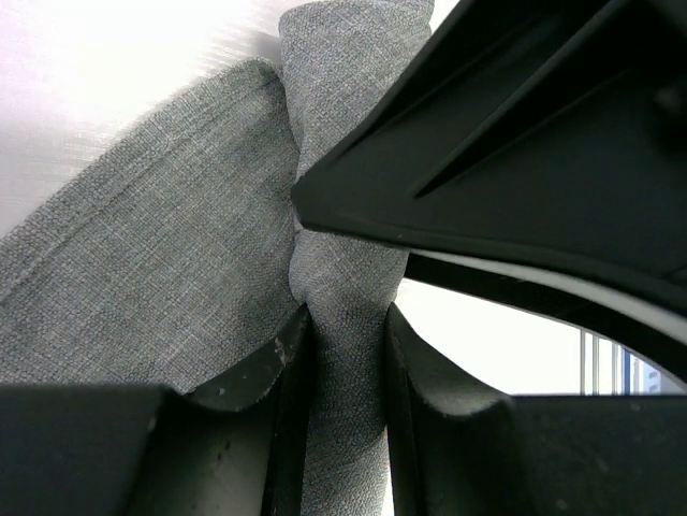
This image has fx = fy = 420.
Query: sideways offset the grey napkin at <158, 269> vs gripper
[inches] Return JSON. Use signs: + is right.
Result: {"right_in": -2.1}
